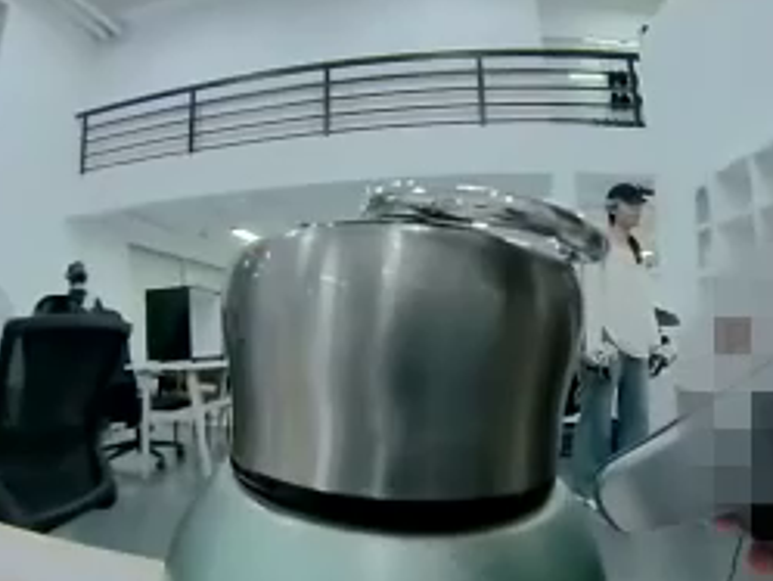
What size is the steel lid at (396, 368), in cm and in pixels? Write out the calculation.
True size ~ 6.7 cm
Edge pixels: (231, 368), (572, 368)
Apparent size = 572 - 231 = 341 px
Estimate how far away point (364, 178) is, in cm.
409.4
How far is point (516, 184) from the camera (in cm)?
405.2
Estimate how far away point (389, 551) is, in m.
0.080
